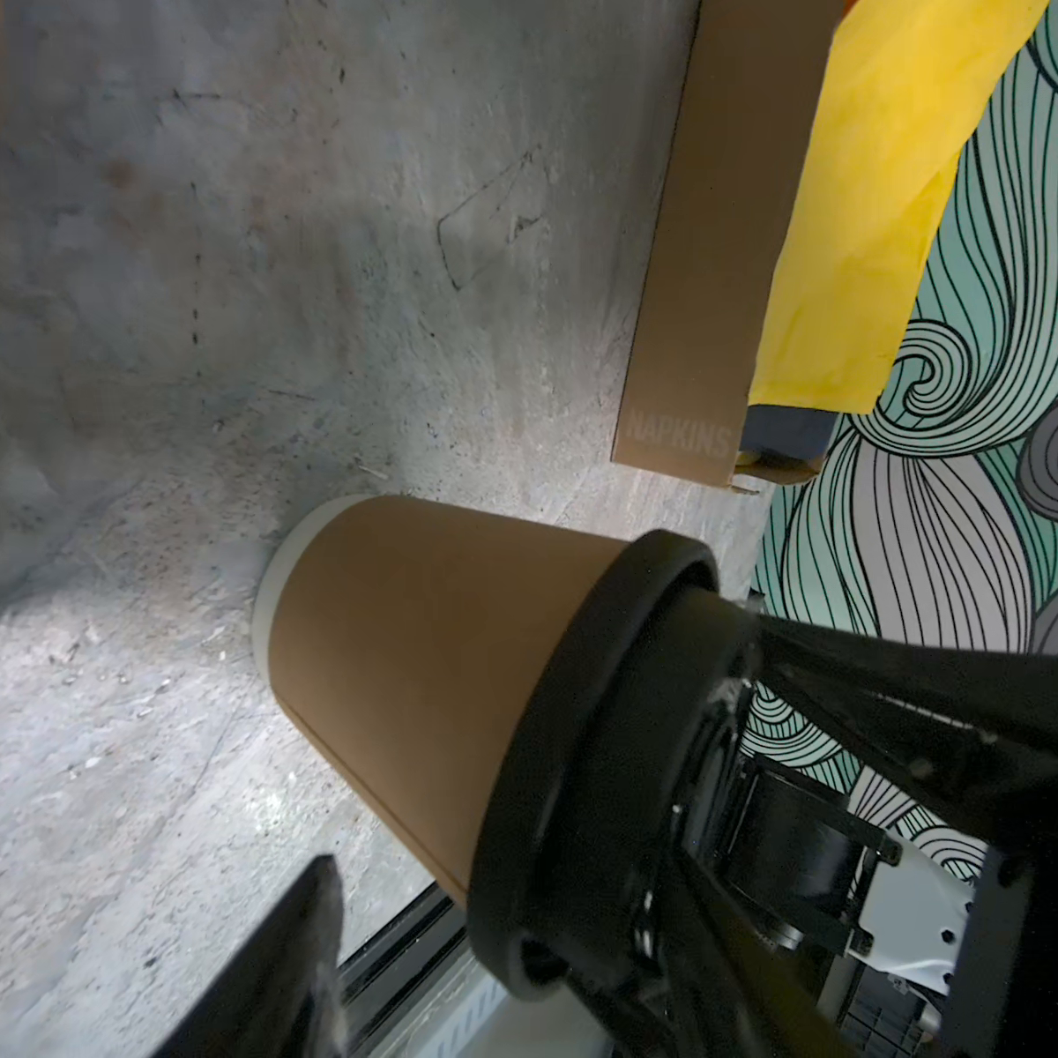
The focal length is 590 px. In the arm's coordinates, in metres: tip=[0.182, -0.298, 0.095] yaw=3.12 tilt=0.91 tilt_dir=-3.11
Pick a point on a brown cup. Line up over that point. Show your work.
Brown cup: at (421, 677)
Where the gripper would land: (439, 843)
Error right in the image ≈ 0.012 m (measured in the arm's xy plane; from this camera angle, the point appears left of the landing spot)
Error up in the image ≈ 0.019 m
Image right, in the arm's axes = (cos(yaw), sin(yaw)) = (cos(3.12), sin(3.12)) = (-1.000, 0.022)
Image up, in the arm's axes = (-sin(yaw), cos(yaw)) = (-0.022, -1.000)
Move = error right × image right + error up × image up = 0.012 × (-1.000, 0.022) + 0.019 × (-0.022, -1.000) = (-0.012, -0.019) m
Goal = tip + move = (0.182, -0.298) + (-0.012, -0.019) = (0.170, -0.317) m
Length of the move = √((-0.012)² + (-0.019)²) = 0.022 m
Lined up before the move (within 0.02 m)? 0.022 ≥ 0.02, so no
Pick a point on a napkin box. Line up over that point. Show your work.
Napkin box: at (705, 239)
Where the gripper would land: (439, 843)
Error right in the image ≈ 0.212 m
Error up in the image ≈ 0.093 m
Image right, in the arm's axes = (cos(yaw), sin(yaw)) = (cos(3.12), sin(3.12)) = (-1.000, 0.022)
Image up, in the arm's axes = (-sin(yaw), cos(yaw)) = (-0.022, -1.000)
Move = error right × image right + error up × image up = 0.212 × (-1.000, 0.022) + 0.093 × (-0.022, -1.000) = (-0.214, -0.088) m
Goal = tip + move = (0.182, -0.298) + (-0.214, -0.088) = (-0.032, -0.386) m
Length of the move = √((-0.214)² + (-0.088)²) = 0.231 m
Lined up before the move (within 0.02 m)? 0.231 ≥ 0.02, so no
